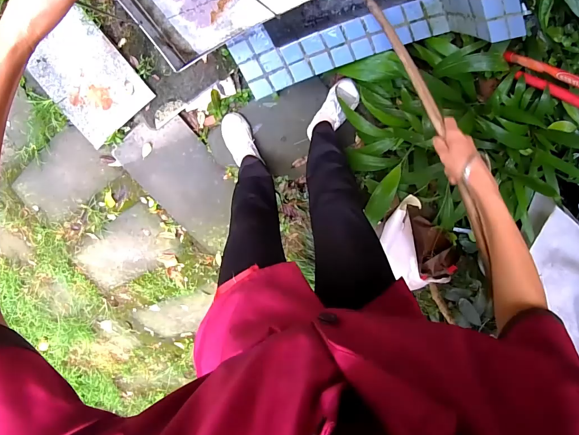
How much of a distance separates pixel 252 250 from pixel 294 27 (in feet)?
2.138

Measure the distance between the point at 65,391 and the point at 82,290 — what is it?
5.617ft

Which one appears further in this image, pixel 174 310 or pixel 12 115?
pixel 174 310

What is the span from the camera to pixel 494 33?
0.492m

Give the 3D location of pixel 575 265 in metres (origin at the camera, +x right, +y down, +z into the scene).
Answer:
(0.593, 0.087, 0.523)

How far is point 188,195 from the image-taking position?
125.5 centimetres

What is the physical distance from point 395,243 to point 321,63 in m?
0.534

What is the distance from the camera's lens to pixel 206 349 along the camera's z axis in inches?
18.79

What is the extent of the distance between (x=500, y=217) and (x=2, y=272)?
222.1 cm

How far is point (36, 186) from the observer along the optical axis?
1236 mm

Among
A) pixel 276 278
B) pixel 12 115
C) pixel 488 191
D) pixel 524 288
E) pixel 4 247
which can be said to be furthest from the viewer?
pixel 4 247

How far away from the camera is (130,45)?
962 mm

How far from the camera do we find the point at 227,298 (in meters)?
0.520

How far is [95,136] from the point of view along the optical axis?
111.5 cm

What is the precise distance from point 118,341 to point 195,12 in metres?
1.995

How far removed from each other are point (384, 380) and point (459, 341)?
8.8cm

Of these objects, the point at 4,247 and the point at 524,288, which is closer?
the point at 524,288

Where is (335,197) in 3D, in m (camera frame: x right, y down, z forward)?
(0.096, -0.043, 0.720)

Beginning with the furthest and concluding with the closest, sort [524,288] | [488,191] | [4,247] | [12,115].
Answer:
[4,247], [12,115], [488,191], [524,288]

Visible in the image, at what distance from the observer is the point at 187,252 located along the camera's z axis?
1.437m

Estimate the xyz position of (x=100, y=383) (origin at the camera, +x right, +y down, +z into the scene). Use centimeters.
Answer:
(-145.3, 125.3, 212.1)

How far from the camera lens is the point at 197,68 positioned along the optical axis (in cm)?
100.4

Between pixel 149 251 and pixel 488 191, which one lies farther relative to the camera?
pixel 149 251
